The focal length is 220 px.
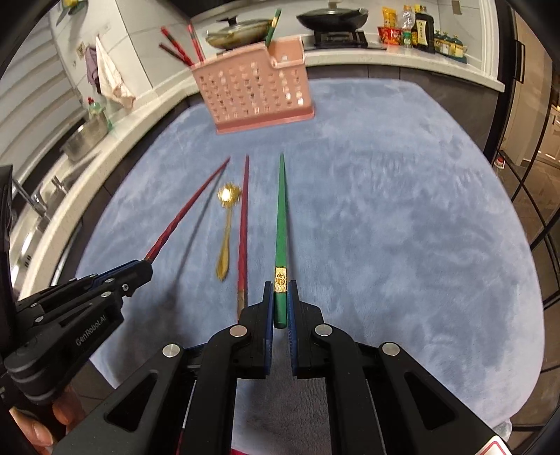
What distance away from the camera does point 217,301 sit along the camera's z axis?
0.18 metres

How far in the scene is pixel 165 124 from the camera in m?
0.57

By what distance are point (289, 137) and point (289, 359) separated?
0.29m

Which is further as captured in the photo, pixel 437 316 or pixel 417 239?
pixel 417 239

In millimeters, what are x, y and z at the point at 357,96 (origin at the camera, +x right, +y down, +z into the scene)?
(156, -284, 357)

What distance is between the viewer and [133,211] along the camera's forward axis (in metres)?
0.30

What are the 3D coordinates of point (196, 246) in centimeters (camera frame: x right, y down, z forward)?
(-9.2, 1.2, 22.3)

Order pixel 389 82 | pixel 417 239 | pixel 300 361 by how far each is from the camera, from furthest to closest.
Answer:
pixel 389 82 → pixel 417 239 → pixel 300 361

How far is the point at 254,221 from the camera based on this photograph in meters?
0.22

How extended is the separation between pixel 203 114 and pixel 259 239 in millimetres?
438

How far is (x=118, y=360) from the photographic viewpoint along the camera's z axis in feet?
0.53

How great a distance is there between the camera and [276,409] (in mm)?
120

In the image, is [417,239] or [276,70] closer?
[417,239]

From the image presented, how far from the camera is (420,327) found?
128mm

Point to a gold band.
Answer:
(280, 280)

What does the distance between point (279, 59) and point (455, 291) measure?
0.41m

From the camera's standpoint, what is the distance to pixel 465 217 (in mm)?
166

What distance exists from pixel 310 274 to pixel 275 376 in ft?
0.29
